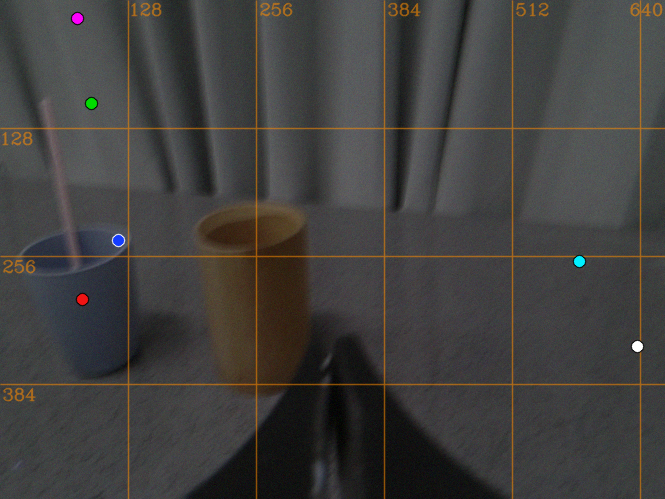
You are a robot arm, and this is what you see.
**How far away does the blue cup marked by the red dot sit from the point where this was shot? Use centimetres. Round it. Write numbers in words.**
thirty-seven centimetres

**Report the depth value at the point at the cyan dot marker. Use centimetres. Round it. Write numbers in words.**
fifty-seven centimetres

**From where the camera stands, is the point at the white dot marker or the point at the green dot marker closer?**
the point at the white dot marker

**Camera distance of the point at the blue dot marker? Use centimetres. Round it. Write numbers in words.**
forty-two centimetres

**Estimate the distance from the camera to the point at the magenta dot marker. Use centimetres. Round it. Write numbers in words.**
sixty-nine centimetres

